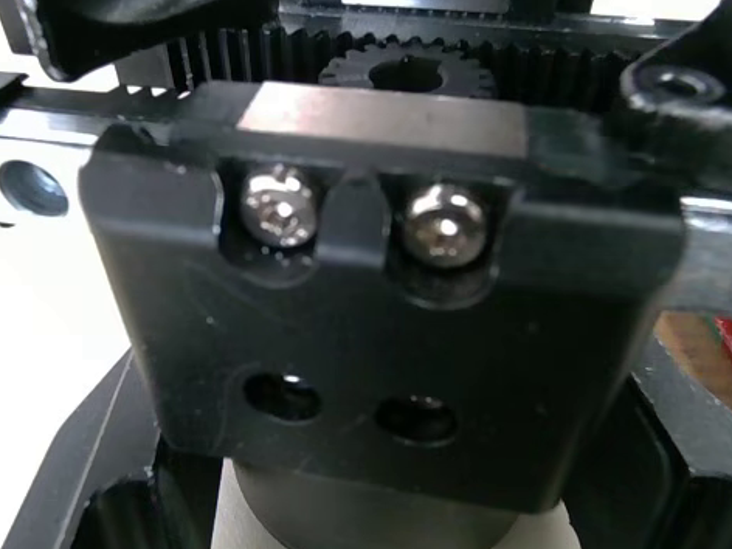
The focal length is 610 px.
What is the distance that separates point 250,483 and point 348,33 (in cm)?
5.8

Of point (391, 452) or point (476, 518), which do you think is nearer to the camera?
point (391, 452)

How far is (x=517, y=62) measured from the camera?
0.065m

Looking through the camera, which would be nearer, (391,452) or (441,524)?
(391,452)

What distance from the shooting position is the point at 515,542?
9.4 cm

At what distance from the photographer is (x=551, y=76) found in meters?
0.064

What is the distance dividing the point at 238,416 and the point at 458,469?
0.021m

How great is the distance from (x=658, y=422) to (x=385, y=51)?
0.154 ft

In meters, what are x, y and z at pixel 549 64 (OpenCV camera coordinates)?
(0.019, -0.022, 0.064)

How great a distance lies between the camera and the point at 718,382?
4.34 inches

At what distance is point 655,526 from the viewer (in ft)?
0.210

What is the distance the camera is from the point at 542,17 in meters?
0.068

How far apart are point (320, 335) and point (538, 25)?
0.141 ft

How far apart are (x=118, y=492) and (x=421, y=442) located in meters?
0.030

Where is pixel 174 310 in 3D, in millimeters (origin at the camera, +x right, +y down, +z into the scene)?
(-16, 3, 51)

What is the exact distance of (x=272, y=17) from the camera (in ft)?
0.218

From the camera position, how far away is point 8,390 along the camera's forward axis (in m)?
0.104

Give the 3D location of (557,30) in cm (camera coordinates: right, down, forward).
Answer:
(2.1, -2.6, 6.6)

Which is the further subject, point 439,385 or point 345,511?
point 345,511

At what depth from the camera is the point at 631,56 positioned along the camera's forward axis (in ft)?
0.205
